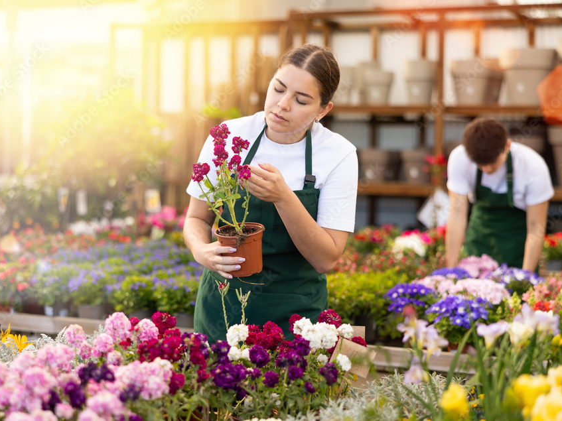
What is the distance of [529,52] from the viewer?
4468mm

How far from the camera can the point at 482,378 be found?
951 mm

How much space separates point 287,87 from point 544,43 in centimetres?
455

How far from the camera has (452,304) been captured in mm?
2165

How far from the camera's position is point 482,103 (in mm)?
4748

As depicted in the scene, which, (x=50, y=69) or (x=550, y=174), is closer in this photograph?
(x=550, y=174)

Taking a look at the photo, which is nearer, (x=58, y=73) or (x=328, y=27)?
(x=328, y=27)

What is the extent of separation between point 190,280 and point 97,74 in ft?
21.3

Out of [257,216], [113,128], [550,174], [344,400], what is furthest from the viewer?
[550,174]

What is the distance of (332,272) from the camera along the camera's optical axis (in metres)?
3.24

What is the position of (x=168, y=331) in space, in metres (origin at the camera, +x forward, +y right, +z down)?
(1.15, -0.23, 0.25)

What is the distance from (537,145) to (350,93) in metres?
1.64

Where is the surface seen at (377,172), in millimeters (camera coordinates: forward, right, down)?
(5084, 858, -343)

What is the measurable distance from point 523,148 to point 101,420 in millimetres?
2643

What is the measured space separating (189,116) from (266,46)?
1081mm

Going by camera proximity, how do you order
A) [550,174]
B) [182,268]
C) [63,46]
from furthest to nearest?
[63,46]
[550,174]
[182,268]

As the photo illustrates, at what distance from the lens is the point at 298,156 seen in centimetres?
156

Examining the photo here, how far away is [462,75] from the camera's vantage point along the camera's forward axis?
472cm

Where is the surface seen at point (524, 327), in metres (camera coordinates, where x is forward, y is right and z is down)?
(0.92, 0.39, 0.19)

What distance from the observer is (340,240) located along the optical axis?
4.87 ft

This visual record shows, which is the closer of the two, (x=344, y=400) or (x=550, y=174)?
(x=344, y=400)

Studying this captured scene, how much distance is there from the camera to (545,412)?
0.74 m

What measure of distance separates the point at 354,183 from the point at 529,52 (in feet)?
11.8
